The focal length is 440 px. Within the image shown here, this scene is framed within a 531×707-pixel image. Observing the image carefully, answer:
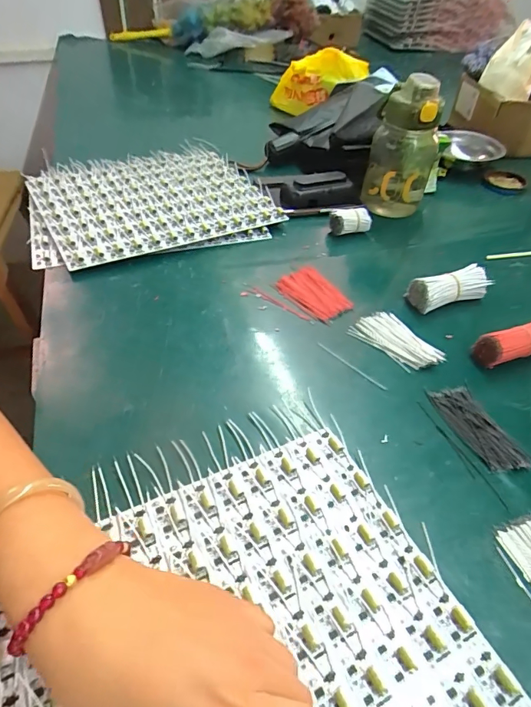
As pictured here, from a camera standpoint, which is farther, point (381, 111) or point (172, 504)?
point (381, 111)

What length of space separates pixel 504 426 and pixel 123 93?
4.291 feet

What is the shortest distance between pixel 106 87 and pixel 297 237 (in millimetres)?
999

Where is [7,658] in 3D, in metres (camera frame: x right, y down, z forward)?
(-0.142, 0.168, 0.242)

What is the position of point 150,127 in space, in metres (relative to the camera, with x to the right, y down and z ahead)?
(-0.329, -0.643, 1.251)

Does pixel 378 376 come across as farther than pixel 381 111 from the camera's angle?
No

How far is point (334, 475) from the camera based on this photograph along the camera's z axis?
343mm

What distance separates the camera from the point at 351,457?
1.158ft

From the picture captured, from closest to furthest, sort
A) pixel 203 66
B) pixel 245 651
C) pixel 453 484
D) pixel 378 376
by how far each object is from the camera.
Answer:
pixel 245 651, pixel 453 484, pixel 378 376, pixel 203 66

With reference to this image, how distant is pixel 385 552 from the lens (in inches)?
11.94

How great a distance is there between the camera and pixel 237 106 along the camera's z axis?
109.8cm

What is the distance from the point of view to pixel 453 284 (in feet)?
1.563

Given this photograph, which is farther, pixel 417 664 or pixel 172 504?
pixel 172 504

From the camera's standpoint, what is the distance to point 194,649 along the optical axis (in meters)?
0.189

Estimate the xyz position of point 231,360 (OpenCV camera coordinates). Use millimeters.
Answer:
(-32, 7, 417)

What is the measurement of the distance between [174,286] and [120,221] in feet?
0.449

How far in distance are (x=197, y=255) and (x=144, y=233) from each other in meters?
0.070

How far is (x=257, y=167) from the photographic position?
0.713 m

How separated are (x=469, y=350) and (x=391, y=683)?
30.7cm

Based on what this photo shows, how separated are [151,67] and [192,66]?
0.156 metres

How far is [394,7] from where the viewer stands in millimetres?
1018

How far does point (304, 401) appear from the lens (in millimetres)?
385

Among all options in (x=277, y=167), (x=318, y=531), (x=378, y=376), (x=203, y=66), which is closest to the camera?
(x=318, y=531)
